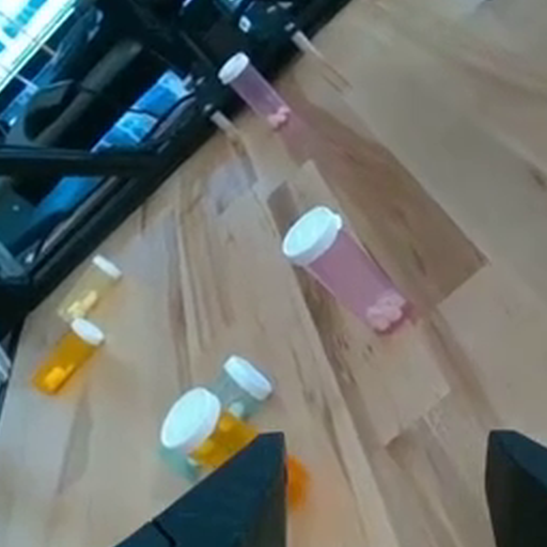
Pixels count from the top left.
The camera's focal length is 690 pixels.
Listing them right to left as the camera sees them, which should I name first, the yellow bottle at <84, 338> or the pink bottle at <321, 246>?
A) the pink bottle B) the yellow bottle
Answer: A
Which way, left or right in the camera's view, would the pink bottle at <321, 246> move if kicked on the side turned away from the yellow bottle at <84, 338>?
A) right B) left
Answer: B
